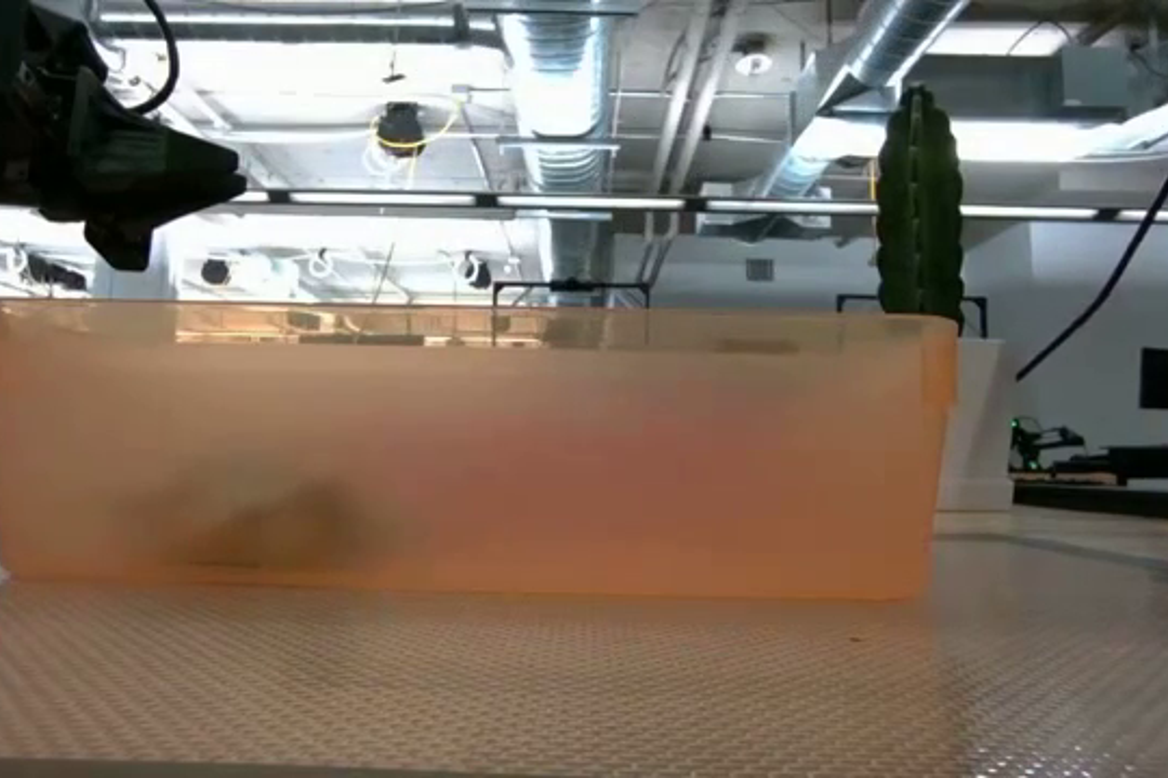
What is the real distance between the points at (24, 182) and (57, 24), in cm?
9.4
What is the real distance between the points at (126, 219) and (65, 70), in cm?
8.8
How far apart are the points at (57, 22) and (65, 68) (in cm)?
2.5
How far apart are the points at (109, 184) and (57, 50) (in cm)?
8.9
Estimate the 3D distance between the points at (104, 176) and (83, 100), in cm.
3.7
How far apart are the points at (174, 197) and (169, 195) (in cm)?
0.3
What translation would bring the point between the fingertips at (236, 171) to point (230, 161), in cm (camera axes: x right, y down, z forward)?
0.3, -0.2, -1.4
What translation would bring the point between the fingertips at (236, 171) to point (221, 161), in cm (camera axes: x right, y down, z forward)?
-0.1, -0.1, -1.7
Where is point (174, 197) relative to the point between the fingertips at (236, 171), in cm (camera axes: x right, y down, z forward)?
-3.8, 1.5, 0.1
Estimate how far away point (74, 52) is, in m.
0.403
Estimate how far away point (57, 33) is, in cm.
38.2
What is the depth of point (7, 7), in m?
0.311
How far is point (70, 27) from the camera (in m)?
0.387
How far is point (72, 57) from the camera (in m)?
0.402
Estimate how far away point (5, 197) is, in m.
0.376
